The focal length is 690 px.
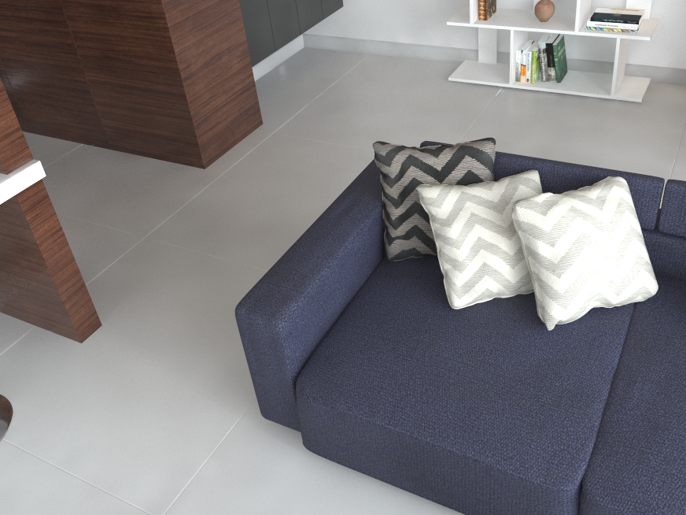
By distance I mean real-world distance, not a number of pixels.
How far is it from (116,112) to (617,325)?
289 cm

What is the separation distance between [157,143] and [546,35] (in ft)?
7.66

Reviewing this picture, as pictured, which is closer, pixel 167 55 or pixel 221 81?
pixel 167 55

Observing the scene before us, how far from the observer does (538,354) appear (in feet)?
6.56

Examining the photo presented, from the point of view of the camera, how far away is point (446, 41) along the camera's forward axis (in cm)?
447

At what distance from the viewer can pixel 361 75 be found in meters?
4.51

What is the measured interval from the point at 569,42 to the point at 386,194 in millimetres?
2386

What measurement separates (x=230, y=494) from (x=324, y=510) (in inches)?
11.5

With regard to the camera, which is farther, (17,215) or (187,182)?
(187,182)

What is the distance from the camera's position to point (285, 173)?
3.60 metres

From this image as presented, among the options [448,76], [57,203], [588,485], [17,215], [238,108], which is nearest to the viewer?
[588,485]

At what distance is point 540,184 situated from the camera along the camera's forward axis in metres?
2.23

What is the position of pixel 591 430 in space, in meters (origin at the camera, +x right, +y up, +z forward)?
(0.63, -0.44, 1.80)

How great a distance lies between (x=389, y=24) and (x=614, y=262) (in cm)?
307

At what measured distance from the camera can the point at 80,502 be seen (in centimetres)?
218

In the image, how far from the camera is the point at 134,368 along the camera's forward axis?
2.60 meters

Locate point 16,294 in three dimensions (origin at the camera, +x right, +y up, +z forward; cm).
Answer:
(-128, -14, 278)

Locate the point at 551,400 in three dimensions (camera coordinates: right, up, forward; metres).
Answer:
(0.56, -0.38, 1.87)

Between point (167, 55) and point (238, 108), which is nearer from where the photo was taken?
point (167, 55)

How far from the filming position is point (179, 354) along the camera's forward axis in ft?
8.62

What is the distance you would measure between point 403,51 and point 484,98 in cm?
89

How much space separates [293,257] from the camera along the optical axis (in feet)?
7.13

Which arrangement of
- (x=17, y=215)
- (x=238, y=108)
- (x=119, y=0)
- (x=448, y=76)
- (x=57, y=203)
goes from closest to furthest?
(x=17, y=215) → (x=119, y=0) → (x=57, y=203) → (x=238, y=108) → (x=448, y=76)
